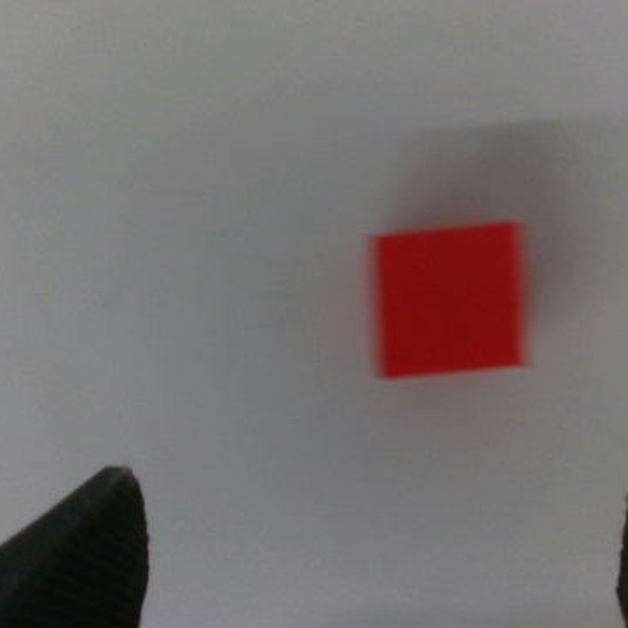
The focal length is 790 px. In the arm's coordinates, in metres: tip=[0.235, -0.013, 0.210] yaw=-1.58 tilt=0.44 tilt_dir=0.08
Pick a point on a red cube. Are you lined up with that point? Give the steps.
Red cube: at (447, 297)
Going straight down, the gripper lands at: (378, 443)
Offset right in the image ≈ 0.022 m
Offset up in the image ≈ 0.050 m
Image right, in the arm's axes = (cos(yaw), sin(yaw)) = (cos(-1.58), sin(-1.58)) = (-0.009, -1.000)
Image up, in the arm's axes = (-sin(yaw), cos(yaw)) = (1.000, -0.009)
Move = offset right × image right + offset up × image up = 0.022 × (-0.009, -1.000) + 0.050 × (1.000, -0.009) = (0.050, -0.022) m
New position = tip + move = (0.235, -0.013) + (0.050, -0.022) = (0.285, -0.035) m
Distance to move = √(0.050² + (-0.022)²) = 0.055 m
Lined up (within 0.02 m)? 0.055 ≥ 0.02, so no
